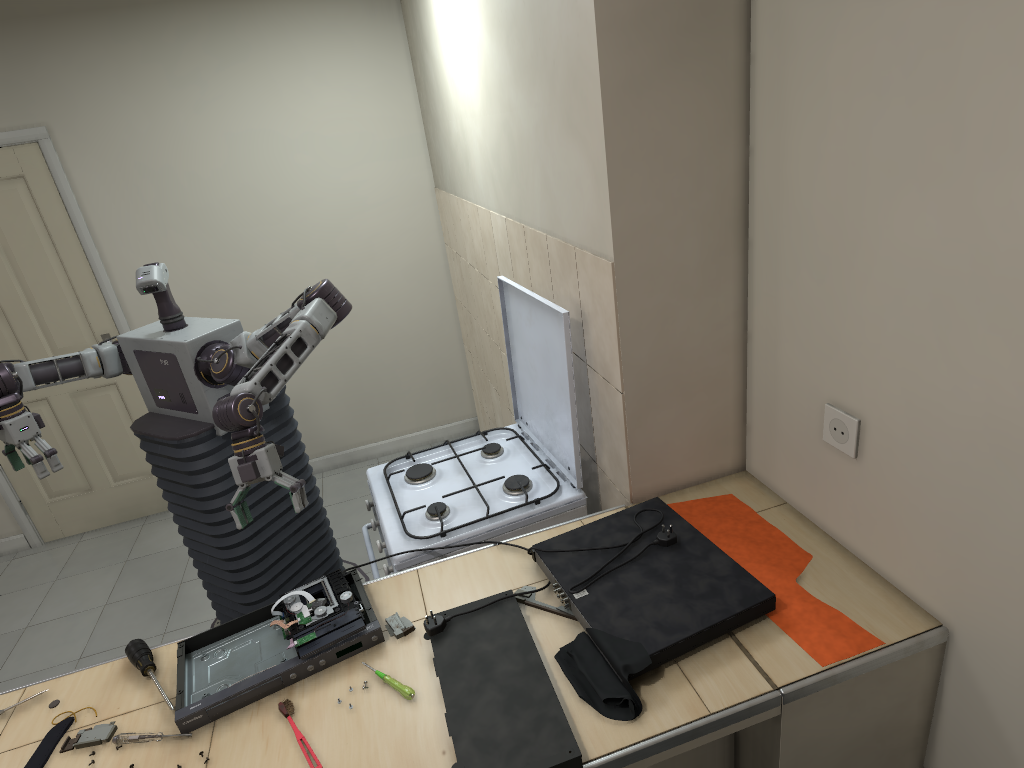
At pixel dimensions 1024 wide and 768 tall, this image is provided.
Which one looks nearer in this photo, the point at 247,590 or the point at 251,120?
the point at 247,590

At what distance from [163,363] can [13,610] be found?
2142 millimetres

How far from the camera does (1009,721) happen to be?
978 mm

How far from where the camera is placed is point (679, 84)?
1.163 meters

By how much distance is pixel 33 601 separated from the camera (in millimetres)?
2964

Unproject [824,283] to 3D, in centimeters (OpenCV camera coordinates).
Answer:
(57.9, -18.6, 113.7)

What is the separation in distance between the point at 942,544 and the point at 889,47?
2.579ft

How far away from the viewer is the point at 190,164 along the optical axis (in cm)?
296.9

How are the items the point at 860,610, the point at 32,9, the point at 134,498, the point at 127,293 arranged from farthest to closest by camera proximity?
the point at 134,498 → the point at 127,293 → the point at 32,9 → the point at 860,610

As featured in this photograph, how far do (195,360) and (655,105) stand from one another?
1331mm

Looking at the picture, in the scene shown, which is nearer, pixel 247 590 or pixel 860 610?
pixel 860 610

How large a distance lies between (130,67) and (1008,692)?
363.3 centimetres

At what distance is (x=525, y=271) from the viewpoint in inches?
75.43

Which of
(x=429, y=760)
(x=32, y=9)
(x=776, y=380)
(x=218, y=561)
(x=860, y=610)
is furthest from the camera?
(x=32, y=9)

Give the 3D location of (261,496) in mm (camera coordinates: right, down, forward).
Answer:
(-784, 352, 1921)

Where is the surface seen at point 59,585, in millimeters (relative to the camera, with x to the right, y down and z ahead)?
(-2249, 1001, 3051)

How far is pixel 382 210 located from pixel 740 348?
2383mm

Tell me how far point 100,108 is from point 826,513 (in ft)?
10.892

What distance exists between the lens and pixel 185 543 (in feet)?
6.486

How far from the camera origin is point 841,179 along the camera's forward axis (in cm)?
104.1

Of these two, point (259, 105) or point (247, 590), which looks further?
point (259, 105)

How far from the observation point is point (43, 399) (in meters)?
3.167

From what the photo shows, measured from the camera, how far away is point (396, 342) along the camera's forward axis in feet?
11.684
